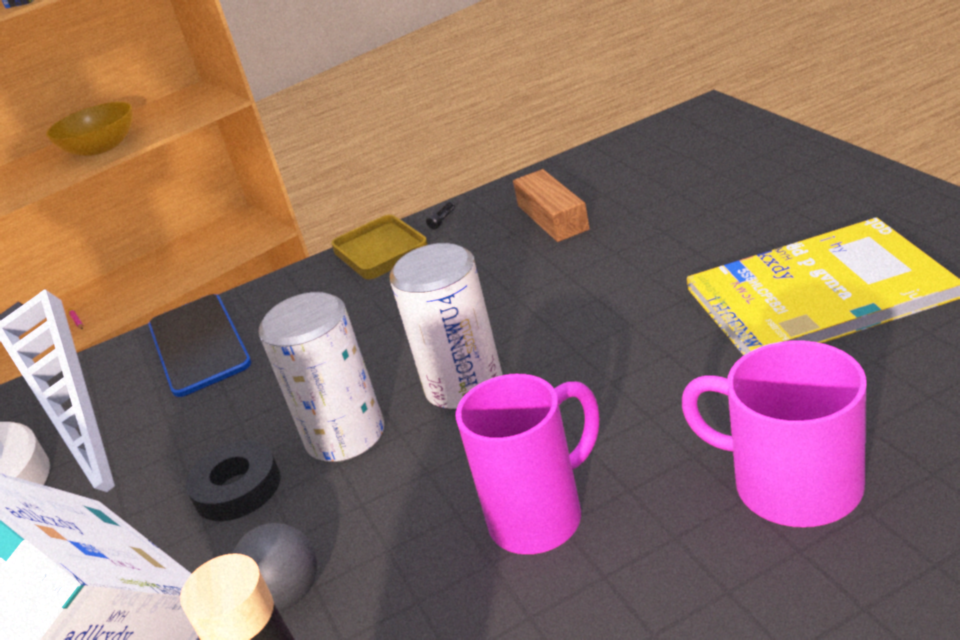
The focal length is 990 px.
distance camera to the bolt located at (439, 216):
1.06 m
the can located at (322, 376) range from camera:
0.73 m
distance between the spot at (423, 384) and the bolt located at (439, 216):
0.31 m
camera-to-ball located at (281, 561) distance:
0.63 m
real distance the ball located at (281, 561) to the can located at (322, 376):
0.15 m
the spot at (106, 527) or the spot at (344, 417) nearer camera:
the spot at (106, 527)
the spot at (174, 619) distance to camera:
0.49 m
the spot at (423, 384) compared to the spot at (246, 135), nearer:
the spot at (423, 384)
